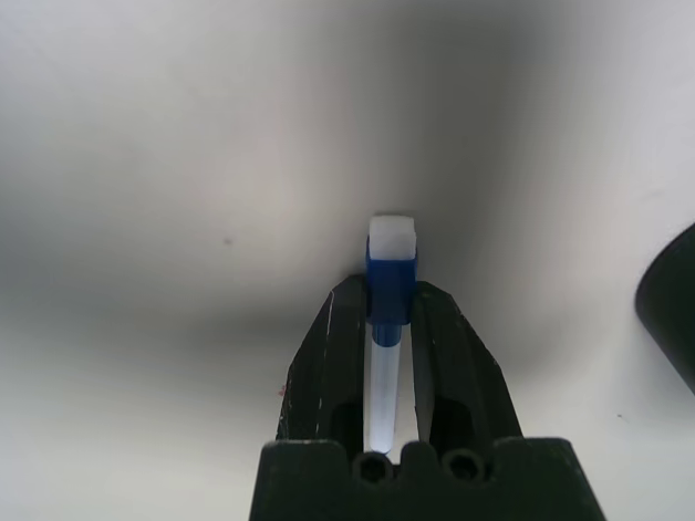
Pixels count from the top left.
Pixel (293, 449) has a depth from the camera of 0.06 meters.
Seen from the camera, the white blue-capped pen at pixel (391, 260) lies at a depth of 0.11 meters.
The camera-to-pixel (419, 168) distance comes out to 0.11 meters.
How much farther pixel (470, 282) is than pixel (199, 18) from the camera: 0.05 meters.
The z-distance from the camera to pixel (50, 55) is 0.08 meters.
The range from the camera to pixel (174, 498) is 0.20 meters.
